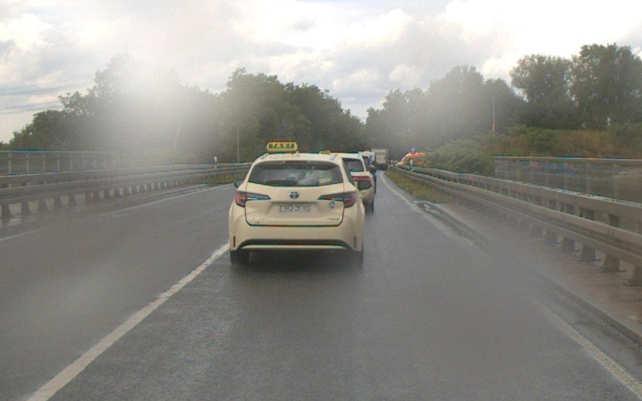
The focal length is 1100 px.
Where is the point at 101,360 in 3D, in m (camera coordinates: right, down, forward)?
(-1.58, 1.10, 8.07)

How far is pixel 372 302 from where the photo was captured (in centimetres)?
1100

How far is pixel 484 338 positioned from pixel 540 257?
6.27 meters

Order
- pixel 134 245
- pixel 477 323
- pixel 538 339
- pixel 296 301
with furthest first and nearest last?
pixel 134 245 > pixel 296 301 > pixel 477 323 > pixel 538 339

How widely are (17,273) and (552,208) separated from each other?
808 centimetres

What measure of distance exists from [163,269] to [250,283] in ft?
5.71

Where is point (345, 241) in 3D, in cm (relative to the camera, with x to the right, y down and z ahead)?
(31, 48, 1354)

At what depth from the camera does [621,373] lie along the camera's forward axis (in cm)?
749

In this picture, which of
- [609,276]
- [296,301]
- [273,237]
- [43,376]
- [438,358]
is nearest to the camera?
[43,376]

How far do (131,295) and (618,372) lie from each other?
18.8ft

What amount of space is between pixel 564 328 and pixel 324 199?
485 cm

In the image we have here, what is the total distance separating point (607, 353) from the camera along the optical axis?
27.1 feet

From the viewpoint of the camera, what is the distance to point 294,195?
13435mm

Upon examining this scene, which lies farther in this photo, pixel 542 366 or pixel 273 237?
pixel 273 237

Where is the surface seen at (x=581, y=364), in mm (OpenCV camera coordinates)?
(1859, 1116, 7825)

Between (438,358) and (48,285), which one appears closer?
(438,358)

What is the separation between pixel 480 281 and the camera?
12686 mm

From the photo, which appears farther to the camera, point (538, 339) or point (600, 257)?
point (600, 257)

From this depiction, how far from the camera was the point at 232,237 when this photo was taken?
537 inches

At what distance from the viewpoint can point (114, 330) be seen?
9379 millimetres

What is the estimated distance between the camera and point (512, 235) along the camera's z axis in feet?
60.7

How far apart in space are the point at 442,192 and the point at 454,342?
2850cm

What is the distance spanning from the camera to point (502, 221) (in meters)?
22.1
